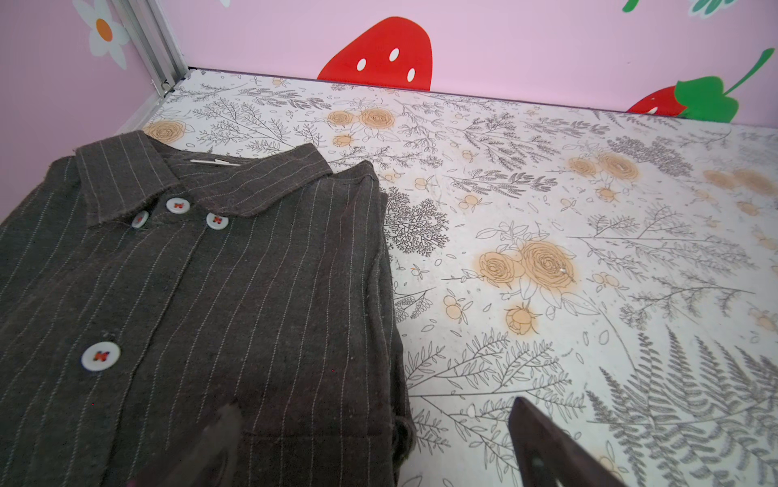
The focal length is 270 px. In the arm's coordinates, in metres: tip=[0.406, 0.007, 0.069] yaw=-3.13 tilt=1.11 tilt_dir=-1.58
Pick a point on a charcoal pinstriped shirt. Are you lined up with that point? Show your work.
Charcoal pinstriped shirt: at (235, 295)
Going straight down, the gripper lands at: (374, 422)
Gap right in the image ≈ -0.070 m
Gap up in the image ≈ 0.053 m
Image right, in the arm's axes = (cos(yaw), sin(yaw)) = (cos(-3.13), sin(-3.13)) = (-1.000, -0.012)
Image up, in the arm's axes = (-sin(yaw), cos(yaw)) = (0.012, -1.000)
Move = gap right × image right + gap up × image up = -0.070 × (-1.000, -0.012) + 0.053 × (0.012, -1.000) = (0.071, -0.052) m
Goal = tip + move = (0.406, 0.007) + (0.071, -0.052) = (0.477, -0.045) m
Distance to move = √(0.071² + (-0.052)²) = 0.088 m
Lined up (within 0.02 m)? 0.088 ≥ 0.02, so no
